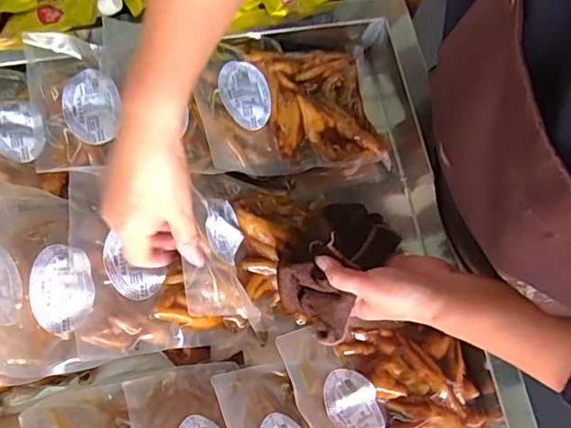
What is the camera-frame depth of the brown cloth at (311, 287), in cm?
52.1
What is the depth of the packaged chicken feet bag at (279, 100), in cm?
58.6
